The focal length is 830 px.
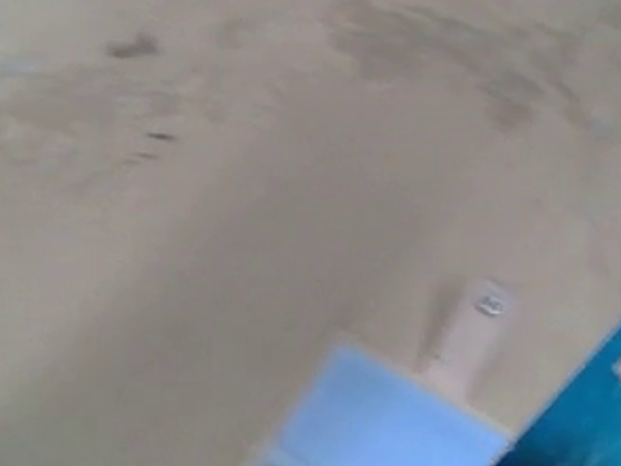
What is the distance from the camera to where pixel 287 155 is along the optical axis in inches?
17.37

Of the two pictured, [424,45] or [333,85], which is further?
[424,45]

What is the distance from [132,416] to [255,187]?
5.57 inches

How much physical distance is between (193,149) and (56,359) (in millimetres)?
141

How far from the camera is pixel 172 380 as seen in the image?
1.120ft

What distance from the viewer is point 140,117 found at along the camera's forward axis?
0.438 metres

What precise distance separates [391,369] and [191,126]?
0.565ft

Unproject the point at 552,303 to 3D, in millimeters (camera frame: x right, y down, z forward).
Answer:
(118, 35, 409)

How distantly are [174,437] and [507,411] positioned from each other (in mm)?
145

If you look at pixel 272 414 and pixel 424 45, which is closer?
pixel 272 414

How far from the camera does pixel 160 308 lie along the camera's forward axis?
363 millimetres

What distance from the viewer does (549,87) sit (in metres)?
0.525

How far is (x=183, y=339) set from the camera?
355 mm

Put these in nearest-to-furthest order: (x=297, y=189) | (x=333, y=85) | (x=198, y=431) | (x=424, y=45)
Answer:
1. (x=198, y=431)
2. (x=297, y=189)
3. (x=333, y=85)
4. (x=424, y=45)

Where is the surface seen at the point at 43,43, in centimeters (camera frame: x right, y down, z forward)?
(-15.2, -10.7, 46.2)

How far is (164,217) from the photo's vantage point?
397 mm

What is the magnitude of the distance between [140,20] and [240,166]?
130 mm

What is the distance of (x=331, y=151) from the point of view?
0.449 metres

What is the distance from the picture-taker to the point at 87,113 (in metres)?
0.433

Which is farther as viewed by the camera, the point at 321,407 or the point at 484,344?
the point at 484,344

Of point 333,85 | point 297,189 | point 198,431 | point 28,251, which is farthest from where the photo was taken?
point 333,85

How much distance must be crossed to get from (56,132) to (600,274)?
28.8cm

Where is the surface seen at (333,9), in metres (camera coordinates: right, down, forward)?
(0.015, -0.144, 0.537)
